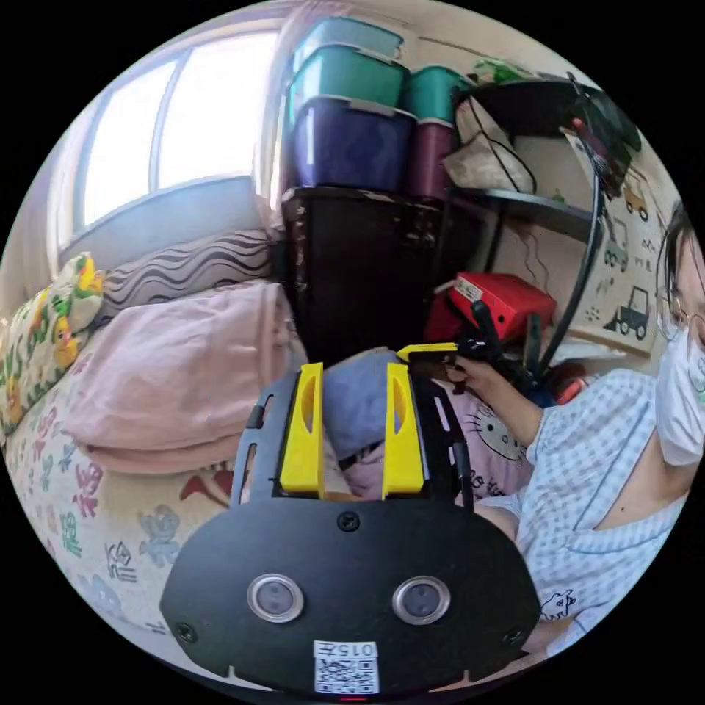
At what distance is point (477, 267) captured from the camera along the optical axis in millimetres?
1101

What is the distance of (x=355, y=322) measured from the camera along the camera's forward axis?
0.98 metres

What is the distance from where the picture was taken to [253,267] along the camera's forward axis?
94.5 cm

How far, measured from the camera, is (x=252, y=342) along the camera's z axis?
0.35 metres

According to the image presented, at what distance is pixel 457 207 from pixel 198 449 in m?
1.27

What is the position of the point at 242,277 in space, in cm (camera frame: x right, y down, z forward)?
(-58.8, -42.8, 93.5)

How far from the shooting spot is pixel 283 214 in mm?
864

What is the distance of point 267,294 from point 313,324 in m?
0.51

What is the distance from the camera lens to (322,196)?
0.59 meters

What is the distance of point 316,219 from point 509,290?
79.7 centimetres

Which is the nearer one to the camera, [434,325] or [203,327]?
[203,327]

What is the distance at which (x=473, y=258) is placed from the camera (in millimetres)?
1097

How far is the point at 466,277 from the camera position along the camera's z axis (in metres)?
0.69

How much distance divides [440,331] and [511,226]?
0.79 m

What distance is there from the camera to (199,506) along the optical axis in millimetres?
219

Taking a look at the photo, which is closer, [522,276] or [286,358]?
[286,358]

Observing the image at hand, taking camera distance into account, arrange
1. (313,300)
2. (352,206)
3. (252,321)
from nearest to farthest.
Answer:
(252,321) < (352,206) < (313,300)

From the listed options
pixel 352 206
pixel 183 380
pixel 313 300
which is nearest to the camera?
pixel 183 380

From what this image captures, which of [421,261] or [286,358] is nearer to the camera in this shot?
[286,358]

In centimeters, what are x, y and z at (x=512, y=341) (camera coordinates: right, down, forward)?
(57.1, -6.9, 62.2)

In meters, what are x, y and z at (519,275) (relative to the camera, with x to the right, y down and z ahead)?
(0.926, -0.478, 0.885)

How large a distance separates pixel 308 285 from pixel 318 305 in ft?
0.34

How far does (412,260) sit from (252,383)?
2.882 feet
